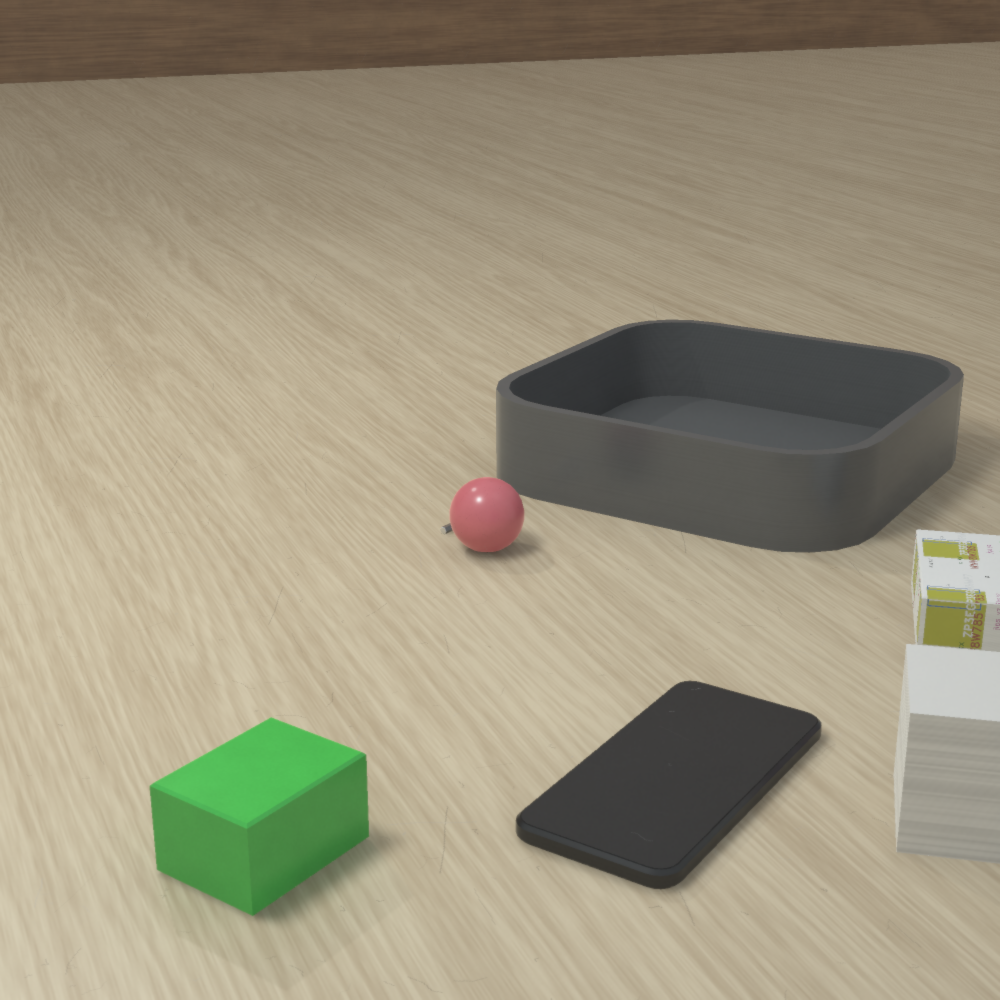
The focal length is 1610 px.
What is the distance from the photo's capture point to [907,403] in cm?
102.8

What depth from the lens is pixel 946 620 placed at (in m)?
0.729

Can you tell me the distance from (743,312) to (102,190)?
0.898 m

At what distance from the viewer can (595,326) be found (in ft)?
4.276

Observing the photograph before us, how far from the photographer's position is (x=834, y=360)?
1047 millimetres

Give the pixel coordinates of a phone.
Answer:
[669, 783]

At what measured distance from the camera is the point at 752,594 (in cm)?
80.4

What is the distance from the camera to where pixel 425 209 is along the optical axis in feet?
5.864

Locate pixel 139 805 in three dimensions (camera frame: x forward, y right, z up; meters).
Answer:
(0.618, -0.138, -0.117)

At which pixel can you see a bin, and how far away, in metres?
(735, 405), 1.092 metres

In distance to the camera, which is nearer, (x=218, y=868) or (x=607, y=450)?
(x=218, y=868)

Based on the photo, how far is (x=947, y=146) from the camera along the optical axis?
2.231m

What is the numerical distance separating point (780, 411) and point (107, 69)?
2298 mm

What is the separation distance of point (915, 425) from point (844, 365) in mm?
149

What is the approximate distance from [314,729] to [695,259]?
96.4 centimetres

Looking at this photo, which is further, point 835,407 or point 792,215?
point 792,215

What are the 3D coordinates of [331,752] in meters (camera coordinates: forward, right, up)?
(0.583, -0.061, -0.091)

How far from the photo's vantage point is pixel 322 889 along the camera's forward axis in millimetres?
566

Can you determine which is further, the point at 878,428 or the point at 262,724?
the point at 878,428
